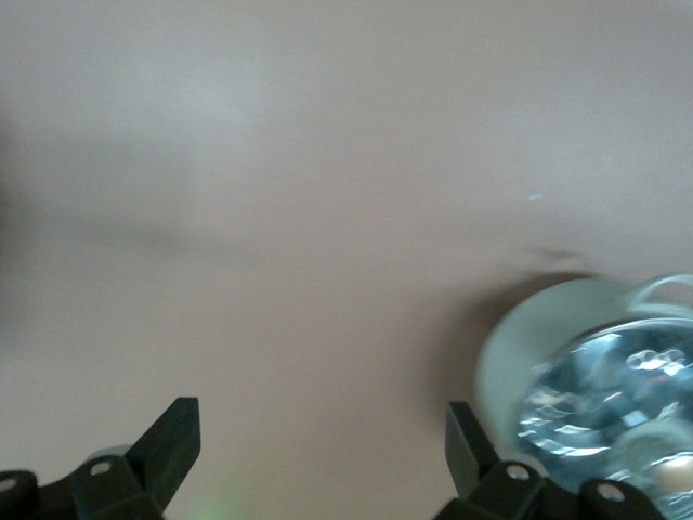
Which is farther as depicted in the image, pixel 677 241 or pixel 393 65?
pixel 677 241

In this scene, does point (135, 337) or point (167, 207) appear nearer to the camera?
point (167, 207)

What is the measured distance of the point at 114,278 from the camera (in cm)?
53.1

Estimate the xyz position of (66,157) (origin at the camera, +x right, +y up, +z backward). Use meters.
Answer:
(-0.338, 0.128, -0.497)

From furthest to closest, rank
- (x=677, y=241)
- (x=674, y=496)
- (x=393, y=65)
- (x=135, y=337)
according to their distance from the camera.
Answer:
1. (x=135, y=337)
2. (x=677, y=241)
3. (x=393, y=65)
4. (x=674, y=496)

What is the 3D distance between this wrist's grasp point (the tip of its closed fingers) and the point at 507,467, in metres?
0.077

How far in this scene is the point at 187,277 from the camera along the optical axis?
1.723 feet

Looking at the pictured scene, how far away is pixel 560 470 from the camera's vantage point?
416 millimetres

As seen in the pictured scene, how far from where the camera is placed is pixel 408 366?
54.2 centimetres

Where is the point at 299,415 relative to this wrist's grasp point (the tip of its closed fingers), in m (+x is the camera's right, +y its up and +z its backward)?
(-0.058, -0.142, -0.403)

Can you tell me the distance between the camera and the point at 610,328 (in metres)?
0.375

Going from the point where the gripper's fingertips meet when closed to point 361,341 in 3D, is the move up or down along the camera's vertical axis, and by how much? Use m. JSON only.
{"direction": "down", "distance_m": 0.036}

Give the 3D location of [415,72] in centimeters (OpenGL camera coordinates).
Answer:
(7.2, 21.1, -45.8)

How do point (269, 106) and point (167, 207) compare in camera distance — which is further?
point (167, 207)

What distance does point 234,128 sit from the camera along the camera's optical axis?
48.0 centimetres

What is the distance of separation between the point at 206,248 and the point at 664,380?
0.504 metres

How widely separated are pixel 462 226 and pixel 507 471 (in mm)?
413

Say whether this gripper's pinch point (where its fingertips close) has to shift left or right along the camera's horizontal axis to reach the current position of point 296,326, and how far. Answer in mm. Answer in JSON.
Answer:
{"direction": "left", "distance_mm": 58}

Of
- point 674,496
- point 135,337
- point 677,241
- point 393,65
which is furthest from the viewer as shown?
point 135,337

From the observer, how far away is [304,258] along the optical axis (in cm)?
51.3

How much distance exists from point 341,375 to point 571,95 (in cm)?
42.6

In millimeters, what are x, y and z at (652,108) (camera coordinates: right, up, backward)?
(332, 171, -456)

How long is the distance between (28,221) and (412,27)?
513mm

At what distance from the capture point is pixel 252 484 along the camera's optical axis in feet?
1.966

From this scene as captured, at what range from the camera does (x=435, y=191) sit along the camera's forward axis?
1.599 feet

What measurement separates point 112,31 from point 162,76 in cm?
7.0

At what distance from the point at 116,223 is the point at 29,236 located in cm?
11.7
